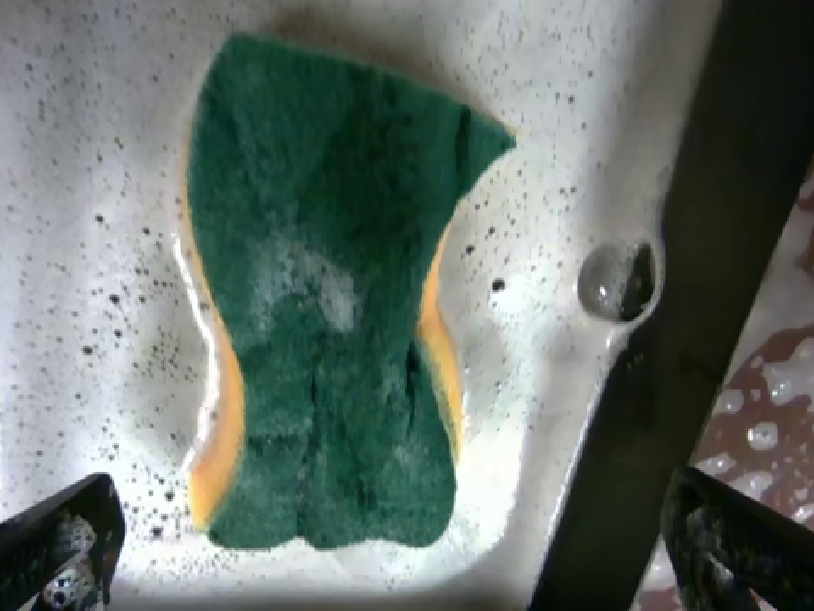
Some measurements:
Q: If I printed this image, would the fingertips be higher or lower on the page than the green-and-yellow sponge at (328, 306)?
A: lower
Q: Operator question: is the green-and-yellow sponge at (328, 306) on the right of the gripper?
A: no
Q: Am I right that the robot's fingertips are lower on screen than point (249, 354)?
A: yes
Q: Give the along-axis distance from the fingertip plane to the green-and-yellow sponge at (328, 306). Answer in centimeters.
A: 3.8 centimeters
